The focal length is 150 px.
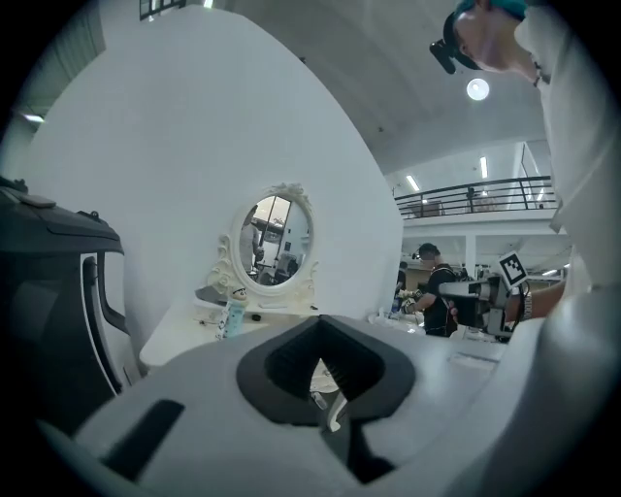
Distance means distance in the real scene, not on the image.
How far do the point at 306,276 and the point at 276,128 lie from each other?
104.0 cm

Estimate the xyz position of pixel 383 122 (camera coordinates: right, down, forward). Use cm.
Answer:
(218.5, -386.6, 357.3)

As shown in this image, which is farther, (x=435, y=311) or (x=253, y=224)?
(x=435, y=311)

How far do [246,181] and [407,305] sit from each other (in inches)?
71.06

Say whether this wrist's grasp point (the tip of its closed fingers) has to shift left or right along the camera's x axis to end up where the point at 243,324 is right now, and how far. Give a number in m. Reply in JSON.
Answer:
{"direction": "left", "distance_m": 0.370}

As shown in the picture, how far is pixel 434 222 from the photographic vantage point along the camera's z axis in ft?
9.172

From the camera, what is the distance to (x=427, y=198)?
3323mm

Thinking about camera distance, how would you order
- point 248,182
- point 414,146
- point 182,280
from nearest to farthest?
point 182,280
point 248,182
point 414,146

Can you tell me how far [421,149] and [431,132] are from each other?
612mm

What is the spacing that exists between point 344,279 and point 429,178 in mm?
5876

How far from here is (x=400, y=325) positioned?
1.128m

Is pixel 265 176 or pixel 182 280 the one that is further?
pixel 265 176

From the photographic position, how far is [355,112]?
359.5 cm

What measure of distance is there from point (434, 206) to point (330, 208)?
11.933 feet

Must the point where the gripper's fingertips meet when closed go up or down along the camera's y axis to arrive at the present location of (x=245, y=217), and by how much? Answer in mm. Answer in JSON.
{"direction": "up", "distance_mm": 210}

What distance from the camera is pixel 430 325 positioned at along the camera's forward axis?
1.082 m

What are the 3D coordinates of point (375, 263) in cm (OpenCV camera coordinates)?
(62.8, 18.9, 144.8)

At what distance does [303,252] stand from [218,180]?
2.231 feet

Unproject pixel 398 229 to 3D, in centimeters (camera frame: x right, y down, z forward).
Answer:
(113.1, -21.3, 181.8)

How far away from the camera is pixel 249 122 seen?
0.735 metres

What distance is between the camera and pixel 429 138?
3.176 meters

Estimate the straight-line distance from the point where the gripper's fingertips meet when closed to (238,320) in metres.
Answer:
0.565

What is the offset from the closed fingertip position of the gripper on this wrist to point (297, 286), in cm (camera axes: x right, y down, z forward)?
(-11.8, 21.7, 81.9)

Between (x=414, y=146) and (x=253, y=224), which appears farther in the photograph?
(x=414, y=146)

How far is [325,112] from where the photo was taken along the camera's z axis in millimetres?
1090

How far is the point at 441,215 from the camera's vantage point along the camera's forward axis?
9.755 feet

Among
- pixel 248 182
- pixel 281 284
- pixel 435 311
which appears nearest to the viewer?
pixel 248 182
